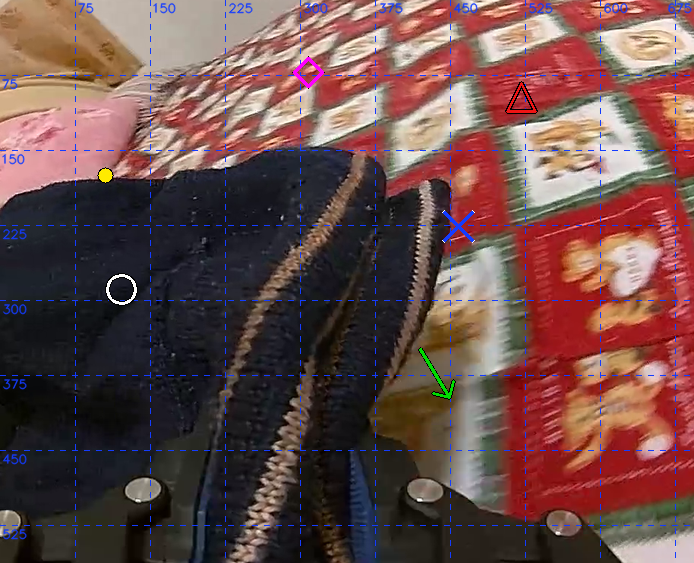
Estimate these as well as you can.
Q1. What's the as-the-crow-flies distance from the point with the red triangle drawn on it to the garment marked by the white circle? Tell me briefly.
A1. Estimated: 11.2 in.

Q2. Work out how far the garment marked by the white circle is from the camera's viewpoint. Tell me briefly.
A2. The camera is 5.5 in from the garment marked by the white circle.

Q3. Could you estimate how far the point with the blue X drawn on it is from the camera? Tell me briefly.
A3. About 10.3 in from the camera.

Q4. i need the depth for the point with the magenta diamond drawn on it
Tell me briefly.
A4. The camera is 23.7 in from the point with the magenta diamond drawn on it.

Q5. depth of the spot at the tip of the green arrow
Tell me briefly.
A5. I'd say 7.8 in.

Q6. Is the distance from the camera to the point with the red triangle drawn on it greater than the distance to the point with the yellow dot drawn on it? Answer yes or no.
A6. no

